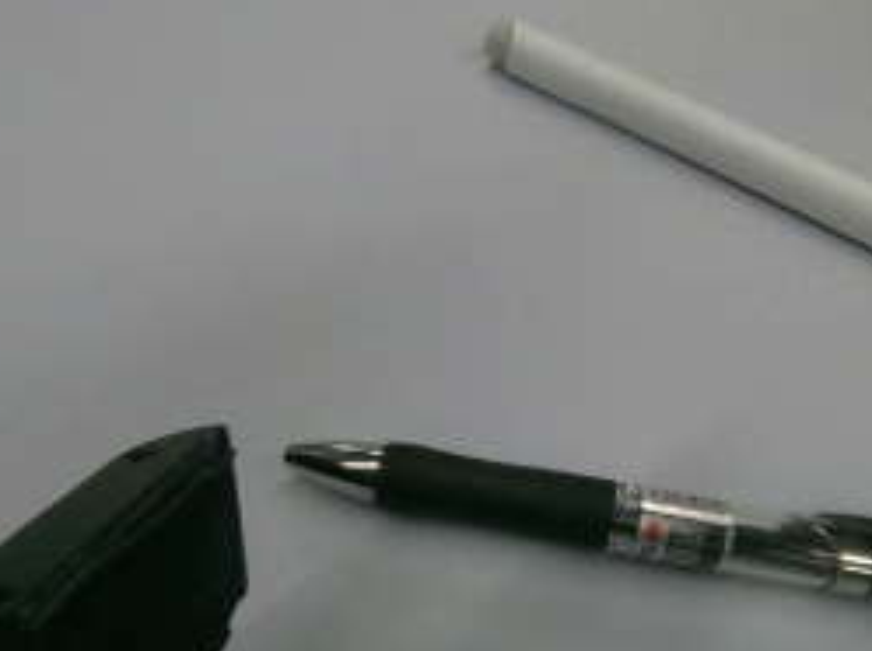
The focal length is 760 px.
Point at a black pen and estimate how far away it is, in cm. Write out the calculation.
Location: (856, 554)
Edge pixels: (612, 550), (622, 484)
Size in pixels = sqrt((622 - 612)**2 + (550 - 484)**2) = 67 px
True size ~ 1.1 cm
Distance from the camera = focal length * true size / size in pixels = 760 * 1.1 / 67 = 12.5 cm
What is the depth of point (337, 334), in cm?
14.5
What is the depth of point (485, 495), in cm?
12.3
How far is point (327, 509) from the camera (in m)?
0.126
